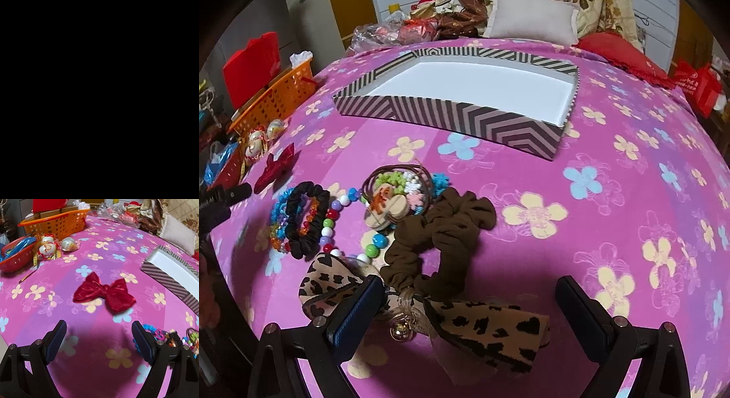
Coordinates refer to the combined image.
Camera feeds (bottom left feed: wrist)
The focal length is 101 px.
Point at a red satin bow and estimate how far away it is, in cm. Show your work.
Pixel: (104, 292)
Endpoints: (80, 285), (136, 301)
Size in pixels = √((136 - 80)² + (301 - 285)²) = 58 px
True size ≈ 10.6 cm
Distance = focal length × true size / size in pixels = 101 × 10.6 / 58 = 18.5 cm
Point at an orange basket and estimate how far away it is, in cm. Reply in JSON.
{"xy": [57, 223], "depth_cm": 25.9}
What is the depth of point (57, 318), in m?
0.160
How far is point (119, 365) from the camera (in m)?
0.123
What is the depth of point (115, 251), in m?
0.303
